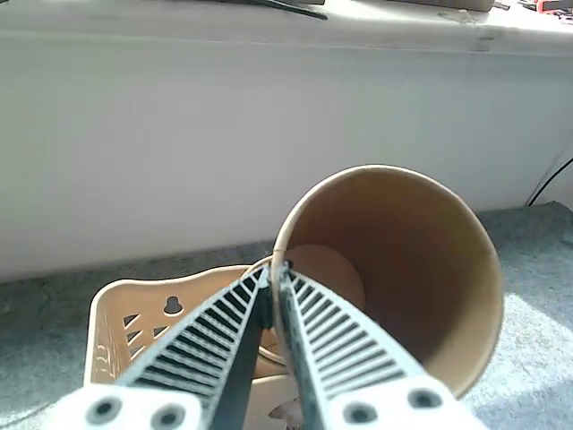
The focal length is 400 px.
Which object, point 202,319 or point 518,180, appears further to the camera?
point 518,180

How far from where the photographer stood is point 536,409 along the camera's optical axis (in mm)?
366

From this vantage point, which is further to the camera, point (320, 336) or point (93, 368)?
point (93, 368)

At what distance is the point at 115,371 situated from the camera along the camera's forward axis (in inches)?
8.99

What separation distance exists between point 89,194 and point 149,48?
0.500ft

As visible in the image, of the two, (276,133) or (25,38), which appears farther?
(276,133)

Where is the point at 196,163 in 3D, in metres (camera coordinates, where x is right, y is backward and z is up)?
(-0.089, -0.404, 0.050)

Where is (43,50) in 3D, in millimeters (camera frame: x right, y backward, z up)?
(-178, -297, 120)

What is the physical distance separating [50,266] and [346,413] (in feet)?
1.41

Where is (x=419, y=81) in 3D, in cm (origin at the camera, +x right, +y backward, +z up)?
(14.3, -43.3, 14.1)

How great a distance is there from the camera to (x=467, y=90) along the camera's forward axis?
1.525 feet

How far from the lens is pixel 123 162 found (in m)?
0.38

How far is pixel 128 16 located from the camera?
0.28 m

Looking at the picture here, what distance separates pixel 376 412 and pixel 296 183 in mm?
399

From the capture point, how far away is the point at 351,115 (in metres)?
0.43

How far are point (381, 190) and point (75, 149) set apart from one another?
0.29 meters

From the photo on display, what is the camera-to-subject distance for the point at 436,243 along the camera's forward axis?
0.580ft

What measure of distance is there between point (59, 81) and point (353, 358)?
326mm

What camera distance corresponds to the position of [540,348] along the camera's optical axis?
1.392 ft

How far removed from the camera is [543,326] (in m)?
0.45

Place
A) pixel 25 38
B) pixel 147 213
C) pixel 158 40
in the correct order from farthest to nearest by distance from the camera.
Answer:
pixel 147 213, pixel 158 40, pixel 25 38

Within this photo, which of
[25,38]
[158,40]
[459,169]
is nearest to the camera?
[25,38]

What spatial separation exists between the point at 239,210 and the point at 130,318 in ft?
0.76
